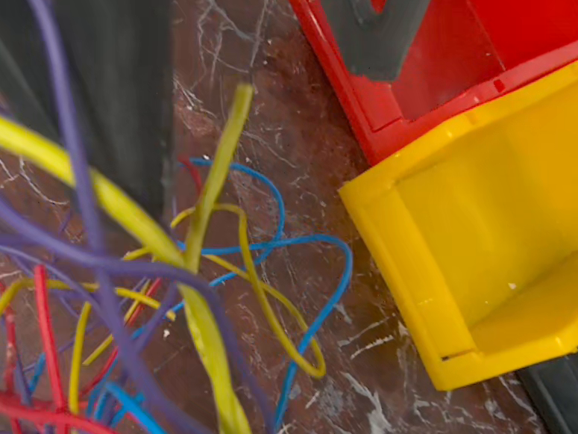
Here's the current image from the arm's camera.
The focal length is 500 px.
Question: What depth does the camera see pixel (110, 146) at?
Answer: It's about 2.6 inches away.

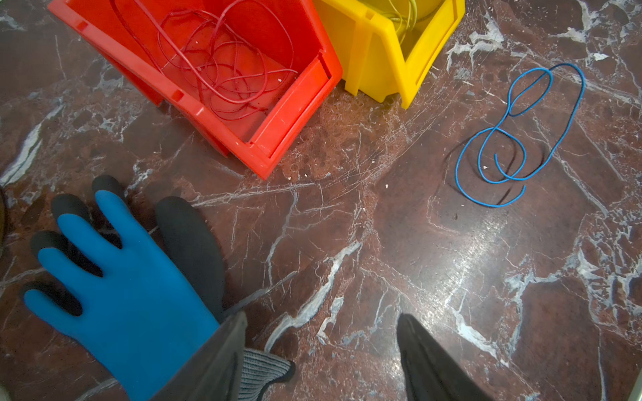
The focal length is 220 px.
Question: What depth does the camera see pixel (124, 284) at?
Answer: It's about 6.5 inches away.

